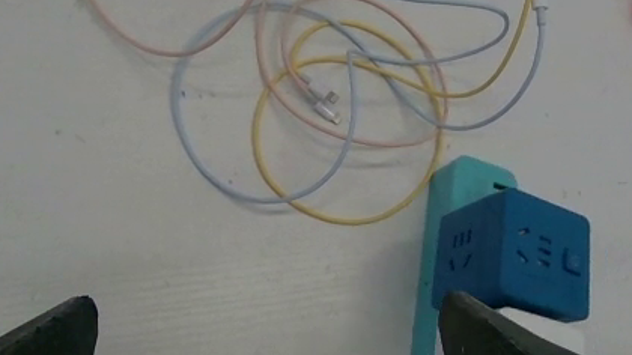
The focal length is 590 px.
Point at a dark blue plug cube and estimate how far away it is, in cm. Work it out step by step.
Pixel: (513, 248)
Endpoints: (438, 244), (589, 259)
Size in pixels = √((589 − 438)² + (259 − 244)²) = 152 px
Real size ≈ 8.0 cm
Distance from the camera = focal length × real size ÷ size in pixels = 590 × 8.0 ÷ 152 = 31.1 cm
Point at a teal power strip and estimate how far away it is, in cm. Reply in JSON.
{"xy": [467, 178], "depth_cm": 36.5}
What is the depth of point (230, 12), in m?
0.39
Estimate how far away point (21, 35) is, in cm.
34.0
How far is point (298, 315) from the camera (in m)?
0.34
